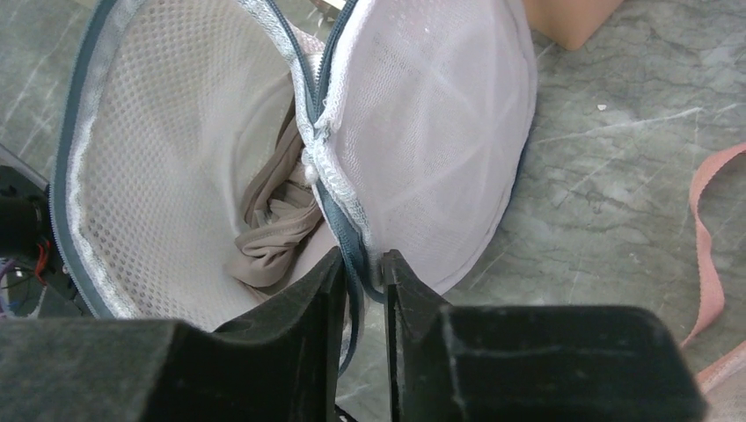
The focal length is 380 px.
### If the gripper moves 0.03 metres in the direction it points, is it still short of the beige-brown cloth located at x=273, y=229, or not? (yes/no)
yes

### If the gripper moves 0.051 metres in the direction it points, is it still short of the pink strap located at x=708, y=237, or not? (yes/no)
no

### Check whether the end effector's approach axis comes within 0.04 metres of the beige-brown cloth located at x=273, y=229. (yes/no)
no

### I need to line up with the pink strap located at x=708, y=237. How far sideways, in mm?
166 millimetres right

